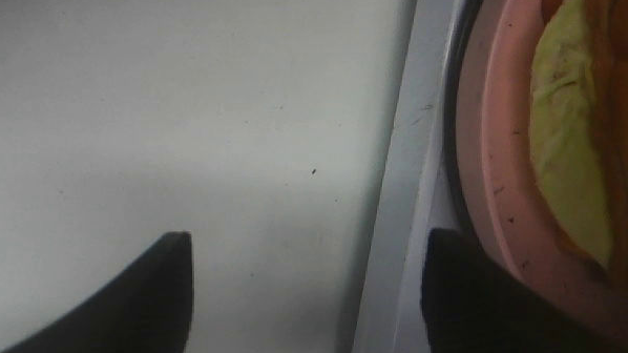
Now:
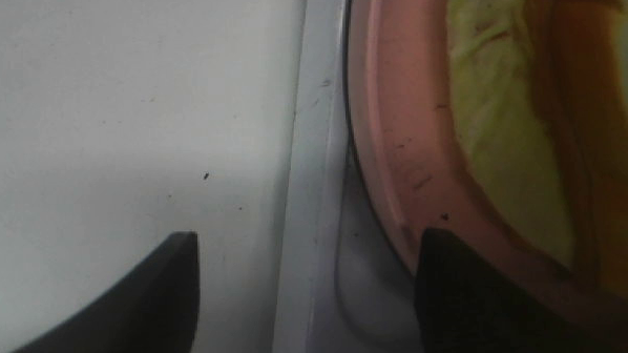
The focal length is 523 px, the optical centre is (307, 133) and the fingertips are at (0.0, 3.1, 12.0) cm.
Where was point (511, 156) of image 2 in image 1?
[572, 176]
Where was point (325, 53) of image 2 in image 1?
[429, 82]
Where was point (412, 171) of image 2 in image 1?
[491, 181]
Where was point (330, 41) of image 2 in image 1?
[436, 73]
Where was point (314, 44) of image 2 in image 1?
[418, 74]
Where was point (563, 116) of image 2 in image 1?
[616, 148]
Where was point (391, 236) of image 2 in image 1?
[477, 231]
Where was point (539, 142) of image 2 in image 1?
[592, 167]
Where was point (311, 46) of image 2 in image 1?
[414, 75]
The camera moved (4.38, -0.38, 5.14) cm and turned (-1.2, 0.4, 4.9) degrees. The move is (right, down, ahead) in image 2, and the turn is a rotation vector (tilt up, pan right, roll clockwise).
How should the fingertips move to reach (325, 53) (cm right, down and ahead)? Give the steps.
Match in image 1: (429, 82)
Lens distortion: small
With the camera's turn undone = (429, 82) rotated by (1.2, -0.4, -4.9) degrees = (420, 61)
Disparity in x = 420 - 325 = 95 px
Pixels from centre = 420 - 307 = 113 px
Depth = (focal length * move right - pixels from centre * move ahead) / disparity = (523 * 4.38 - 113 * 5.14) / 95 = (2290.74 - 580.82) / 95 = 1709.92 / 95 = 18.0 cm
Right of the camera = (x - centre x) * depth / focal length = (325 - 307) * 18.0 / 523 = 0.6 cm
Down from the camera = (y - centre y) * depth / focal length = (53 - 133) * 18.0 / 523 = -2.8 cm
Offset = (right, down, depth) - fingertips = (0.6, -2.8, 18.0) - (0.0, 3.1, 12.0) = (0.6, -5.9, 6.0) cm
Would closing now pinch that exact spot? no
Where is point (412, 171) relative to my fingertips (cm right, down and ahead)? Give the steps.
Match in image 1: (491, 181)
Lens distortion: small
With the camera's turn undone = (491, 181) rotated by (1.2, -0.4, -4.9) degrees = (490, 154)
Disparity in x = 490 - 412 = 78 px
Pixels from centre = 490 - 307 = 183 px
Depth = (focal length * move right - pixels from centre * move ahead) / disparity = (523 * 4.38 - 183 * 5.14) / 78 = (2290.74 - 940.62) / 78 = 1350.12 / 78 = 17.3 cm
Right of the camera = (x - centre x) * depth / focal length = (412 - 307) * 17.3 / 523 = 3.5 cm
Down from the camera = (y - centre y) * depth / focal length = (171 - 133) * 17.3 / 523 = 1.3 cm
Offset = (right, down, depth) - fingertips = (3.5, 1.3, 17.3) - (0.0, 3.1, 12.0) = (3.5, -1.8, 5.3) cm
Would closing now pinch that exact spot? no
